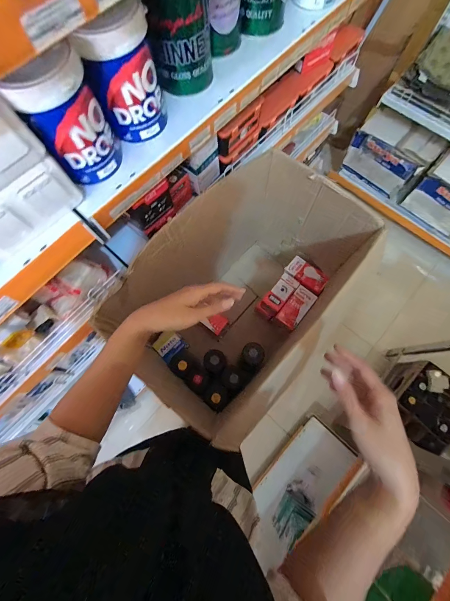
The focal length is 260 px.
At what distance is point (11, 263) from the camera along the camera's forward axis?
0.397m

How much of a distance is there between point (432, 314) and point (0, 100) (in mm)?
1849

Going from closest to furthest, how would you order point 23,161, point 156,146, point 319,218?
point 23,161
point 156,146
point 319,218

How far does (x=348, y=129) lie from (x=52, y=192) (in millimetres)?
1967

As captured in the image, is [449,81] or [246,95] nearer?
[246,95]

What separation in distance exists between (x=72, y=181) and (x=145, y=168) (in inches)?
4.43

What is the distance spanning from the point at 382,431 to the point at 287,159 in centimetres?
57.7

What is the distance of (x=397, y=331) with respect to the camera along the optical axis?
139.8cm

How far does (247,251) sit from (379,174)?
986mm

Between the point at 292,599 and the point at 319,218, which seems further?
the point at 319,218

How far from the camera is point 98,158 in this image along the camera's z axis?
1.281 ft

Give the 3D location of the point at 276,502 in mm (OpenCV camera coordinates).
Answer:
(207, 819, 1058)

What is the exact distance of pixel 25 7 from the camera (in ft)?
0.698

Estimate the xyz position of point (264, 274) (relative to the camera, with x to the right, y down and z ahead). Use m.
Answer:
(0.150, -0.097, 0.988)

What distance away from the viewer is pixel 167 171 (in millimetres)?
462

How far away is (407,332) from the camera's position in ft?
4.568

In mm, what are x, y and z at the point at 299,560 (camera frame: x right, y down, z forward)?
(85, 296, 298)

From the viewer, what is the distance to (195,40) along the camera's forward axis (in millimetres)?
407

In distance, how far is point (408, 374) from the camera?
105.1 centimetres

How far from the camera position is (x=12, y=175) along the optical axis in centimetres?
32.8

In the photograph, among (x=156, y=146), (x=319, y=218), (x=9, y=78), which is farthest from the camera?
(x=319, y=218)

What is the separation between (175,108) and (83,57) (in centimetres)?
17.7

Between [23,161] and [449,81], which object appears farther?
[449,81]
